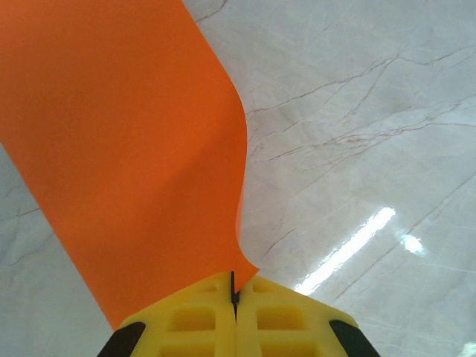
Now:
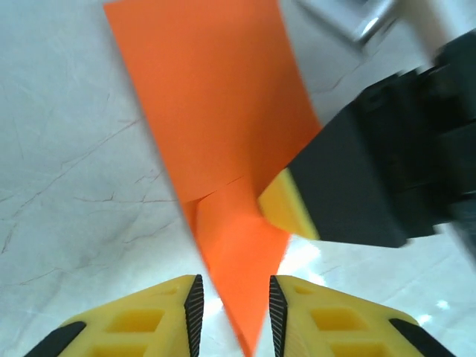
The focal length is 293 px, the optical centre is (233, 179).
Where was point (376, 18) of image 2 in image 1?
out of view
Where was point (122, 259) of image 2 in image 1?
[12, 285]
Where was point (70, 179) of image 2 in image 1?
out of view
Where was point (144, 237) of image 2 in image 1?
[30, 254]
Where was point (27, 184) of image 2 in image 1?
out of view
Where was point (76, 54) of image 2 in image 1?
out of view
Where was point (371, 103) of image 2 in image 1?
moved
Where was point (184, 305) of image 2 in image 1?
on the gripper
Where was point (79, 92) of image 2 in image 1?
out of view
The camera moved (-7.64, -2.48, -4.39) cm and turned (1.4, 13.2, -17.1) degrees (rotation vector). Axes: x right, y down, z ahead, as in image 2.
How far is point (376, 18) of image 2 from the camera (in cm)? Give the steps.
Match in image 1: out of view, so can't triangulate
Estimated depth ≈ 11.2 cm
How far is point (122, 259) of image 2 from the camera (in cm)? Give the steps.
Match in image 1: (12, 285)
Lens distortion: small
With the camera's turn undone = (12, 285) rotated by (-1.4, -13.2, 17.1) degrees = (-153, 221)
Shift in x = -153 - 122 = -275 px
Pixels from centre = -153 - 233 = -386 px
Depth = (focal length · move right - pixels from centre · move ahead) / shift = (293 · (-7.64) - (-386) · (-4.39)) / (-275) = (-2238.52 - 1694.54) / (-275) = -3933.06 / (-275) = 14.3 cm
